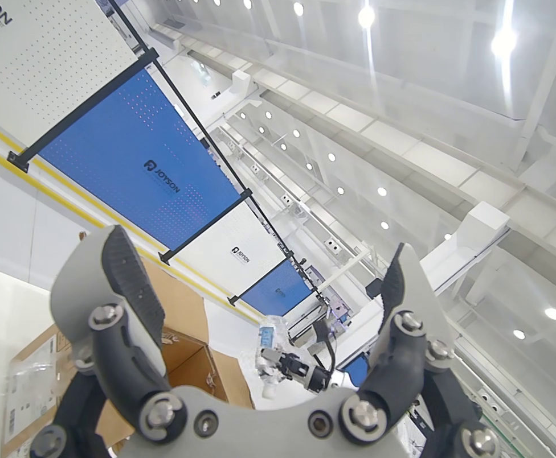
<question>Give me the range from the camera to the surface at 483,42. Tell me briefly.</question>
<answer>That's 616 cm.</answer>
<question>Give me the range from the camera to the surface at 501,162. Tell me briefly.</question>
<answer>That's 744 cm.</answer>
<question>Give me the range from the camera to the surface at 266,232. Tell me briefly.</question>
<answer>That's 339 cm.</answer>
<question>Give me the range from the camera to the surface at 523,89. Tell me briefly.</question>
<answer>That's 623 cm.</answer>
